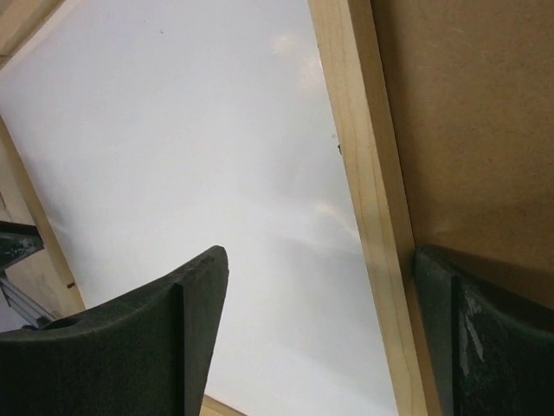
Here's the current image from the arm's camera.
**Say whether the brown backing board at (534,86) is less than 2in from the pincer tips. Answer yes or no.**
no

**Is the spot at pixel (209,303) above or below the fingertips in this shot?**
below

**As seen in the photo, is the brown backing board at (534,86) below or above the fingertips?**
above

